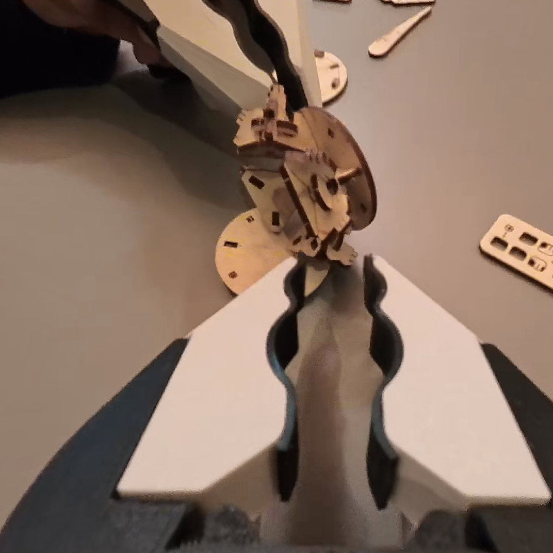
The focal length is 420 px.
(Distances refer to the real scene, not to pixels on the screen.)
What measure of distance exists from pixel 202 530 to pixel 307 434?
98 millimetres

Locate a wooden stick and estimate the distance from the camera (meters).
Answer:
[399, 31], 0.264 meters

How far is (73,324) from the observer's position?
20.4 centimetres

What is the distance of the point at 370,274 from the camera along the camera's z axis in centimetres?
12.4

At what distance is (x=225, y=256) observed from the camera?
19.9 centimetres

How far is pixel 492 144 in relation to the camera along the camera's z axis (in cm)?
21.1

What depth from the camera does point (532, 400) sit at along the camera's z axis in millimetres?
72

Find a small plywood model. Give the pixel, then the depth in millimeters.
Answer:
(303, 191), 142 millimeters

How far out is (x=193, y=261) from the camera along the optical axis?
0.21 metres

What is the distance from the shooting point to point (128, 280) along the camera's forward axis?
0.693 ft

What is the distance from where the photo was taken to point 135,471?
69mm

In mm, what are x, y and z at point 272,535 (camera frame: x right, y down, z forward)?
(0, 91, 143)

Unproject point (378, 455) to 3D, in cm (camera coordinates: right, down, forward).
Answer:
(1.9, 3.2, 7.1)
